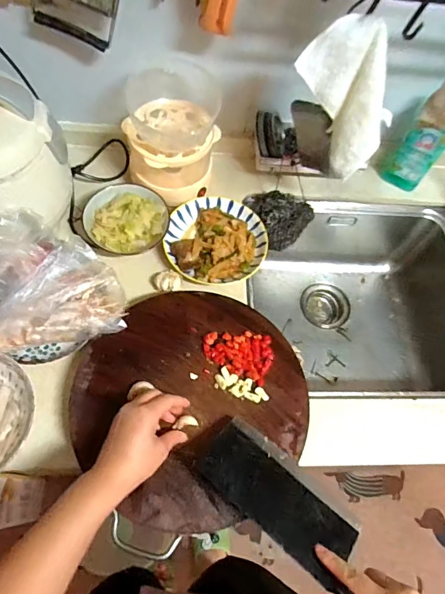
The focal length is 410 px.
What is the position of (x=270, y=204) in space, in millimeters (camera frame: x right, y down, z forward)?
(87, -167, 740)

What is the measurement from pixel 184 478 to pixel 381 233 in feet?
2.33

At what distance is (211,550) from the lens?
1.16m

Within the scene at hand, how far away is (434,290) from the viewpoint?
83.5 cm

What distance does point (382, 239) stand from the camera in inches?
37.49

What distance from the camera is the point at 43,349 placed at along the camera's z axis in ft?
1.98

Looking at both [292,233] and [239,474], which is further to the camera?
[292,233]

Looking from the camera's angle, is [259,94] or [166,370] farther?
[259,94]

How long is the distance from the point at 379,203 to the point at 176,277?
451mm

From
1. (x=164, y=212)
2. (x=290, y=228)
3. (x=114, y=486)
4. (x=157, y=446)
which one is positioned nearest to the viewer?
(x=114, y=486)

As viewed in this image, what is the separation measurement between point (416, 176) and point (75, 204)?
63.9cm

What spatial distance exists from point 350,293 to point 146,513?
2.120ft

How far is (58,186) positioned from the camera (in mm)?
619

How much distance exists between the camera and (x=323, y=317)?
3.137 ft

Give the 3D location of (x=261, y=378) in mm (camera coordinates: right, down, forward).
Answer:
(55, 114, 576)

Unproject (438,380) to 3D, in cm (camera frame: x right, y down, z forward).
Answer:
(42.4, 16.4, 80.6)

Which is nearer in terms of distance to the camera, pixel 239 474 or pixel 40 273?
pixel 239 474

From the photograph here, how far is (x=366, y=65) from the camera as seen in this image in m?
0.48

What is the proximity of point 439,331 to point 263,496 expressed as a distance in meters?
0.54

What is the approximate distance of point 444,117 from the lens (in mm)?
568

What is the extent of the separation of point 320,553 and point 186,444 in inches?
7.60

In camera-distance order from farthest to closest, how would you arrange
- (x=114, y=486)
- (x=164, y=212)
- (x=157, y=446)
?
(x=164, y=212)
(x=157, y=446)
(x=114, y=486)

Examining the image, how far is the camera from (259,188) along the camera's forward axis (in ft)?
2.57
